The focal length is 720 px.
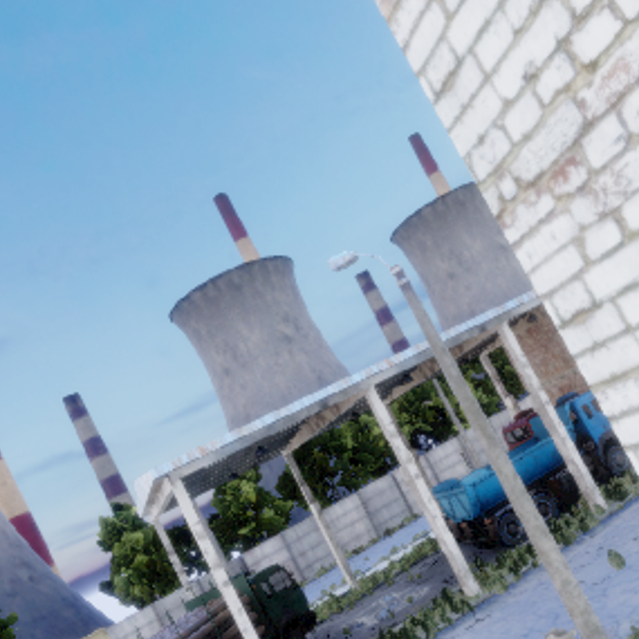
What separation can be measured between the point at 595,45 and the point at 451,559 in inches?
839

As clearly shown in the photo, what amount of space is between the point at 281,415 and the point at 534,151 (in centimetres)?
1808

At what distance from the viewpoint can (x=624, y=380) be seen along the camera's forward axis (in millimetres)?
4873

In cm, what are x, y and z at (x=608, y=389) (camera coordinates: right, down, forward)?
(213, 52, 504)

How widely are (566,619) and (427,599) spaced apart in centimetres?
979

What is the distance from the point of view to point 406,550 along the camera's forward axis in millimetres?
38636

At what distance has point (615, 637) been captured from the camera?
553 inches

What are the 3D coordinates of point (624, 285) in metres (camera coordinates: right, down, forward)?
(2.02, -0.20, 4.58)

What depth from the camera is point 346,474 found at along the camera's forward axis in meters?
52.8

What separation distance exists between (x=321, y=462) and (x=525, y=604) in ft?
105

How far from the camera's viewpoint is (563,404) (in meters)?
29.1

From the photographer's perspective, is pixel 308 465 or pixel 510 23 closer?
pixel 510 23

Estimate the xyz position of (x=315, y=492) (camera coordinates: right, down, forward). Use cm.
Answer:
(-10, 1276, 5142)

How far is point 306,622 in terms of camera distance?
26.9m

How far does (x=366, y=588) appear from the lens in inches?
1289

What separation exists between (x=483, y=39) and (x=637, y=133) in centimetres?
139

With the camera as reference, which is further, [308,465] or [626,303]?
[308,465]

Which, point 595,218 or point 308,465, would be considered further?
point 308,465

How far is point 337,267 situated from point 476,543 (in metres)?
16.2

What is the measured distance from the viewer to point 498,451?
14096 mm

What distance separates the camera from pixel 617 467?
28391 mm
